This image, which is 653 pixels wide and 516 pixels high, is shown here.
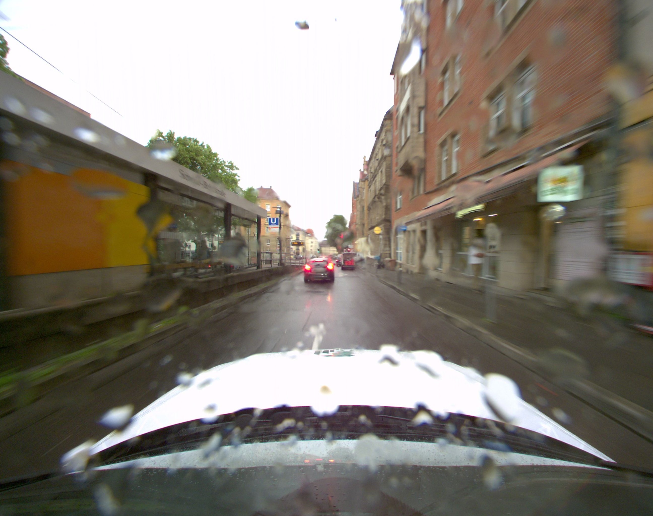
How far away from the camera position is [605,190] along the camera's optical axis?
451 centimetres

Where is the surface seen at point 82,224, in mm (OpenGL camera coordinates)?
(-3769, 474, -3706)

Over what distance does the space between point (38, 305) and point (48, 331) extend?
356 millimetres

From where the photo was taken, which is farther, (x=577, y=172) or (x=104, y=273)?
(x=577, y=172)

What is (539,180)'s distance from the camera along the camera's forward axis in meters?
5.13

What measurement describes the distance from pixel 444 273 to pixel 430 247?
3.54 m

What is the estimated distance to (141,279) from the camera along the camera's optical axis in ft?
15.9

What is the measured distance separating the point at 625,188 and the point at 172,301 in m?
9.08

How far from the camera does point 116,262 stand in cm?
428

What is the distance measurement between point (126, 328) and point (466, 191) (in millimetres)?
10599

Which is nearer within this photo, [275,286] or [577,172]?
[577,172]

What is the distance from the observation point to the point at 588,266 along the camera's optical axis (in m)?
4.93

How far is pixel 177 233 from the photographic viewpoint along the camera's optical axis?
6712 mm

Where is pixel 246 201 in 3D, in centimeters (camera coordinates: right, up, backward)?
(-345, 220, -989)

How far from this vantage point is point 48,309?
10.7 feet

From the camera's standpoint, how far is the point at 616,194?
4361mm

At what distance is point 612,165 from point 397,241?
1766 cm

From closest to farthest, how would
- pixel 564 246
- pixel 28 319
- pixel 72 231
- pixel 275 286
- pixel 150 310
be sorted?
pixel 28 319 < pixel 72 231 < pixel 150 310 < pixel 564 246 < pixel 275 286

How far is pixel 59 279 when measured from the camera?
341 centimetres

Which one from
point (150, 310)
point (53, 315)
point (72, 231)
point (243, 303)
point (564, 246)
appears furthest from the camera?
point (243, 303)

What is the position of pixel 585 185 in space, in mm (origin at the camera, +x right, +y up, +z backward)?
(5184, 1437, -4983)

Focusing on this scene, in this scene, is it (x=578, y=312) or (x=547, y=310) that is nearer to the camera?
(x=578, y=312)

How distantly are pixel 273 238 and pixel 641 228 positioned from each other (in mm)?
76870
